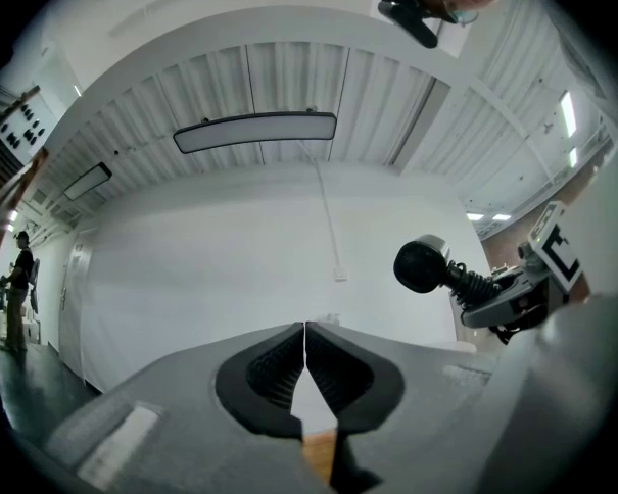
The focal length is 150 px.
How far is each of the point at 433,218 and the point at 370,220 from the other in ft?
2.703

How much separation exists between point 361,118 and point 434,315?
1.874 m

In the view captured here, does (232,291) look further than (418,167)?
No

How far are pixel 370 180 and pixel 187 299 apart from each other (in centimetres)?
204.4

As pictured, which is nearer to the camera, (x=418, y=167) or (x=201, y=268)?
(x=201, y=268)

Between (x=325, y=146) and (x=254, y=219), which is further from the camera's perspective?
(x=325, y=146)

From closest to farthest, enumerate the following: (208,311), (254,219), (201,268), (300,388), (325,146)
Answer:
(300,388) < (208,311) < (201,268) < (254,219) < (325,146)

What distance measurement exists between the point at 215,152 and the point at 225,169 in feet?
0.760

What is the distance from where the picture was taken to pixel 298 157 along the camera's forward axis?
5.114 ft

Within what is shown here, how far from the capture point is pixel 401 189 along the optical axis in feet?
5.071

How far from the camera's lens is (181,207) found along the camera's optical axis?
50.30 inches

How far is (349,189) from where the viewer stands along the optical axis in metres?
1.467

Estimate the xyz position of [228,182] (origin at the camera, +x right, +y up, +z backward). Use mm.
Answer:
(-840, 679, -1432)

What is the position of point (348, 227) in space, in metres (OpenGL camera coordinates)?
(0.338, 0.169, -1.278)

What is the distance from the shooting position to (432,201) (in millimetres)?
1529

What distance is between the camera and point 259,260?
111.1cm

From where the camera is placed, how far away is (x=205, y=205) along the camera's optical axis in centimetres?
129.7

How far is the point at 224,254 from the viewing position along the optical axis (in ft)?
3.649

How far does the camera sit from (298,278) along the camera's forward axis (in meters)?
1.077

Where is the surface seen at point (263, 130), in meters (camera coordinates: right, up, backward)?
(-0.321, 0.824, -0.907)

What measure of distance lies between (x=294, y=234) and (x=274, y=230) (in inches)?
6.70

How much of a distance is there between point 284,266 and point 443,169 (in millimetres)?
2676

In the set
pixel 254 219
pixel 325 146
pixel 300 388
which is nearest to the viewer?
pixel 300 388
